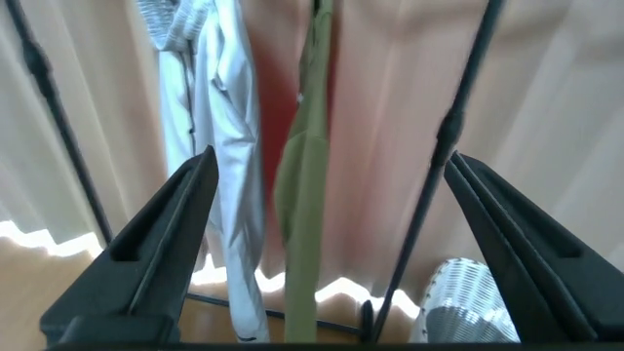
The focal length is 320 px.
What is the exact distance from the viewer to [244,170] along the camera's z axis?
446 millimetres

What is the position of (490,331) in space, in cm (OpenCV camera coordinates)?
(44.3, 38.0, 76.4)

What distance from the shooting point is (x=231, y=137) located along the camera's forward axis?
1.367 ft

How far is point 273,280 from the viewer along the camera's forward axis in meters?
1.08

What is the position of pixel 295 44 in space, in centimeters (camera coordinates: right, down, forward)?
(-2.9, -27.0, 64.7)

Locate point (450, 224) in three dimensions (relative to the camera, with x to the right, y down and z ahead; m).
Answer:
(0.362, 0.125, 0.808)

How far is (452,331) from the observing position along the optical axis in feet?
2.65

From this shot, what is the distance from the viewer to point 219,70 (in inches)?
14.04

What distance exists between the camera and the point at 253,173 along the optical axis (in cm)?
46.5

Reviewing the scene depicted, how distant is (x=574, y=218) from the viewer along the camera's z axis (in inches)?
30.56

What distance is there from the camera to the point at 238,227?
0.51 m

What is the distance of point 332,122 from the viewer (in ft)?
2.58
